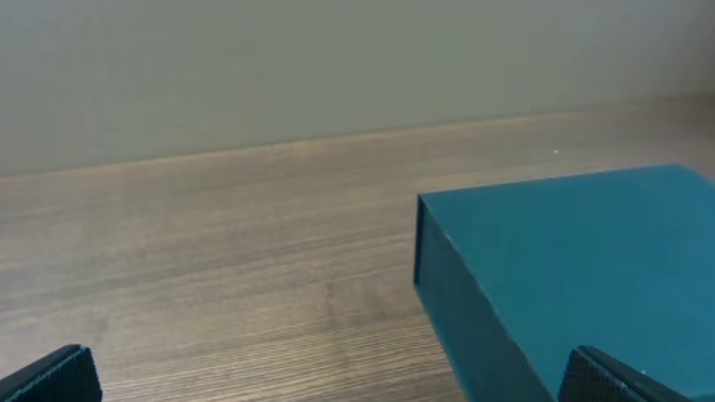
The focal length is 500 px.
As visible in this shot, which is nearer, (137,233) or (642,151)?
(137,233)

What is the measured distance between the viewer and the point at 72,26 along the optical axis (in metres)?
0.504

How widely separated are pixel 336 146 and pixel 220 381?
35.8cm

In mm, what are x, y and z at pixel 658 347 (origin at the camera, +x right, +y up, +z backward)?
(131, -64, -223)

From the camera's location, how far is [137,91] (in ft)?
1.814

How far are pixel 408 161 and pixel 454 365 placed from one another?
0.974 ft

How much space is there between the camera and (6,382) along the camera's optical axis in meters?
0.072

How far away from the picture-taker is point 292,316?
35.6cm

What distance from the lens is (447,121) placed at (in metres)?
0.676

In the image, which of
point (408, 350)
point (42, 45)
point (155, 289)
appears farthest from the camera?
point (42, 45)

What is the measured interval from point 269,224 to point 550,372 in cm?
30.1

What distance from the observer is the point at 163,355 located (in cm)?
32.5

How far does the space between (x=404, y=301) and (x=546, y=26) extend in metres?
0.457

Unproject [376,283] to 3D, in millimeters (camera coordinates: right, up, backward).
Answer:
(14, -63, -388)

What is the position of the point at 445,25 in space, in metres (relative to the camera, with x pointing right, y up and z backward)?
(0.107, 0.215, -0.611)

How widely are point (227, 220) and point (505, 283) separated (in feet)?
0.942

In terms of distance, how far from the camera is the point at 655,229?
30.2 centimetres

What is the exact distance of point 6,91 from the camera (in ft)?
1.695

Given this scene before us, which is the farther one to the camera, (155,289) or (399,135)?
(399,135)

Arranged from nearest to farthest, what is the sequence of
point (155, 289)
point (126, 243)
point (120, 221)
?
point (155, 289) < point (126, 243) < point (120, 221)

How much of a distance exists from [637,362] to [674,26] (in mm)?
655

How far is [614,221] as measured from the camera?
30.9cm
